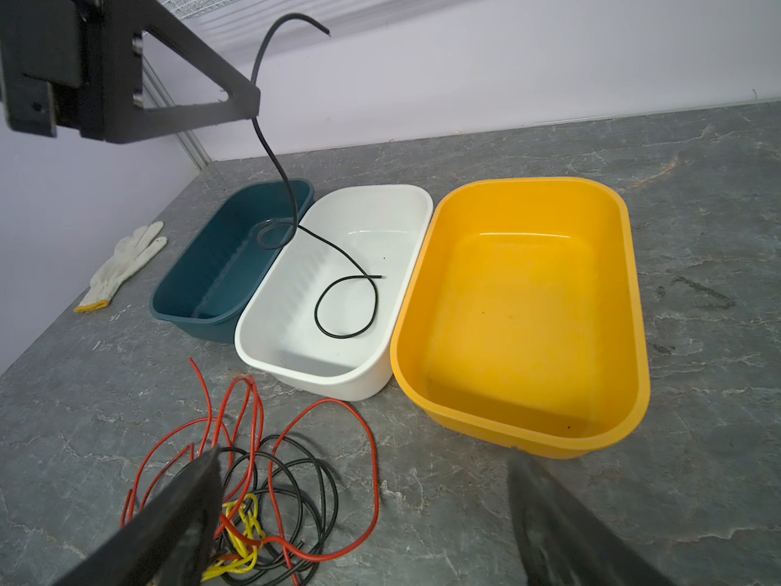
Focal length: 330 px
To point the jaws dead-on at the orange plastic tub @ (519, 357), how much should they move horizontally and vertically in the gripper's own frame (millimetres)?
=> right 140 millimeters / down 98 millimeters
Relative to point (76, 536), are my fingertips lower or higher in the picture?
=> higher
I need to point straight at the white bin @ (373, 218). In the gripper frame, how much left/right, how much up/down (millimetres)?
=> right 18 millimeters / down 39 millimeters
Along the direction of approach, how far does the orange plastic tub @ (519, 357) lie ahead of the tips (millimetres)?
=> about 167 millimeters
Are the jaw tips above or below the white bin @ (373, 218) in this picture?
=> below
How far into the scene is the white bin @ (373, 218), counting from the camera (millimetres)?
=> about 438 millimeters
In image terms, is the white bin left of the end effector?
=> no
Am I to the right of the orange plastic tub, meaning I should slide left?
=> no
